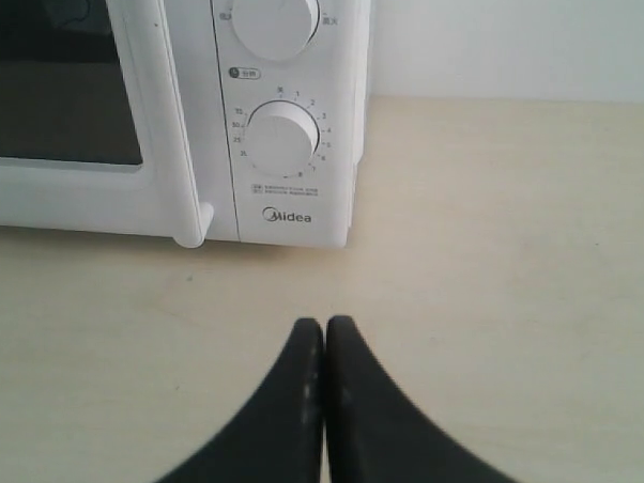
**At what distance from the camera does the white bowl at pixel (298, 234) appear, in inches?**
This photo doesn't show any white bowl.

**Could you figure out which of the point at (83, 269) and the point at (153, 347) is farther away?**
the point at (83, 269)

**Tell me the distance between the camera and the dials at pixel (281, 139). Measure in inches.**
12.5 in

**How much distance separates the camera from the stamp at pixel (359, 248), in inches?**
I can't find the stamp in this picture.

